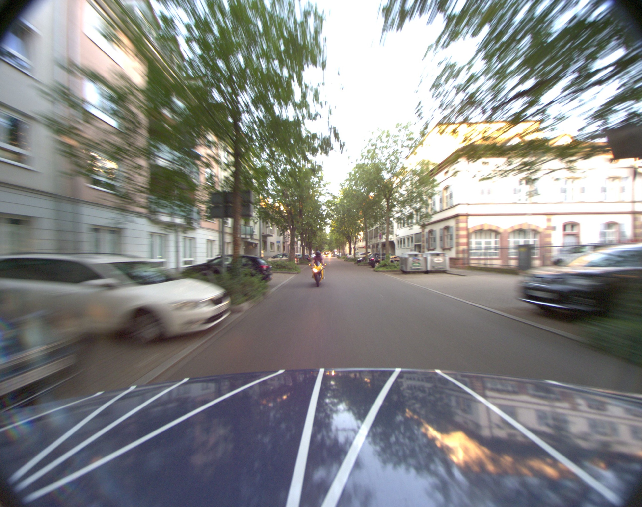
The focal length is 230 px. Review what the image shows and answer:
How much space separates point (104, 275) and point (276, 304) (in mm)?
4511

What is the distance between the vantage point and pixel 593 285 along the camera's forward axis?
4369 millimetres

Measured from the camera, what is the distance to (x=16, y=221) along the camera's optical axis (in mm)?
6644

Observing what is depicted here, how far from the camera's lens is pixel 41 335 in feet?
8.52

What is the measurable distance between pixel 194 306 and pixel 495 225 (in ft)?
71.6

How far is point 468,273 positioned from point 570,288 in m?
11.8

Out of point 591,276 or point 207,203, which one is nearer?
point 591,276

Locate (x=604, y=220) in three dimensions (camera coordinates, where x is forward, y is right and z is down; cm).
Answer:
(1814, 2271, -284)

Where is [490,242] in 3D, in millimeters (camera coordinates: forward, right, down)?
(18980, 14184, -1150)

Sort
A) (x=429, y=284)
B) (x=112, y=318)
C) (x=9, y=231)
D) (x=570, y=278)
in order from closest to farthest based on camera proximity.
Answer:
(x=112, y=318) → (x=570, y=278) → (x=9, y=231) → (x=429, y=284)

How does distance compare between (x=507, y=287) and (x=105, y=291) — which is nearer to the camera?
(x=105, y=291)

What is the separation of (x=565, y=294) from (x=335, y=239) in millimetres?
60675

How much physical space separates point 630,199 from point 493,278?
17.1m

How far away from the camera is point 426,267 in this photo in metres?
16.0

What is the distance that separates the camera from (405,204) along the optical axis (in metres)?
17.8

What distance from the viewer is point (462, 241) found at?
718 inches

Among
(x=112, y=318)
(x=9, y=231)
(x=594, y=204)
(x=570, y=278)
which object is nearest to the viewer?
(x=112, y=318)

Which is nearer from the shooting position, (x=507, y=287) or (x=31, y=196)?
(x=31, y=196)

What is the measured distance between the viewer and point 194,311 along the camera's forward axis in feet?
13.5

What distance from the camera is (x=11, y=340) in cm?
227

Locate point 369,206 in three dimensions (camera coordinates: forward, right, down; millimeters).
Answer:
(22690, 4743, -5013)

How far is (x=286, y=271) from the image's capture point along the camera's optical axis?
17.8 meters

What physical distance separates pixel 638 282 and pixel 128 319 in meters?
8.05
